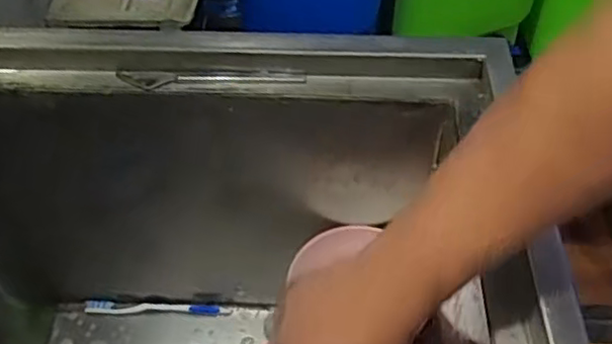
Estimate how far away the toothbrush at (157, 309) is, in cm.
86.6
